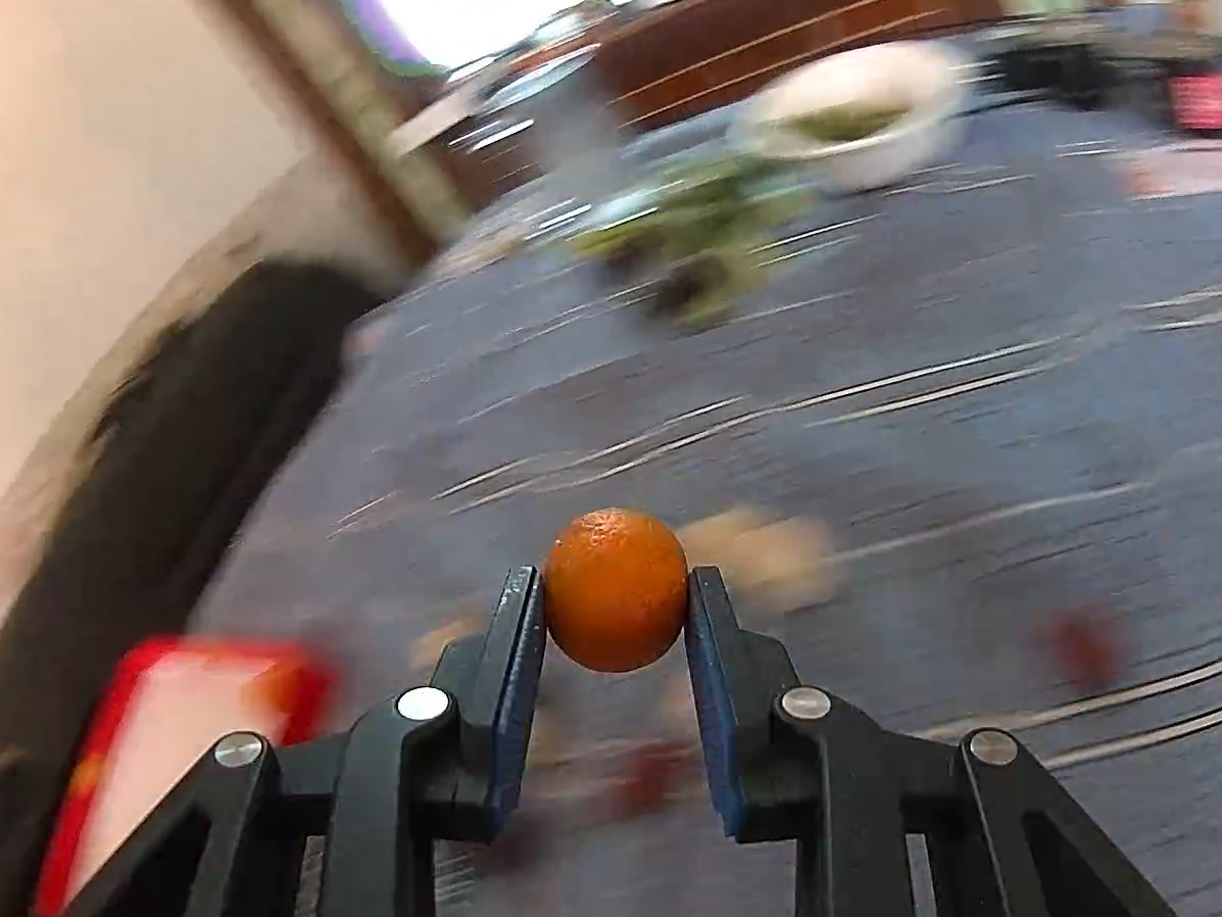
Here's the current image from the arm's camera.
**How wide is the orange located at (618, 571) where the fingers would close on it? Use cm.**
2.4 cm or so.

**Does the orange located at (618, 571) or the white bowl located at (924, 78) sit farther from the camera?**
The white bowl.

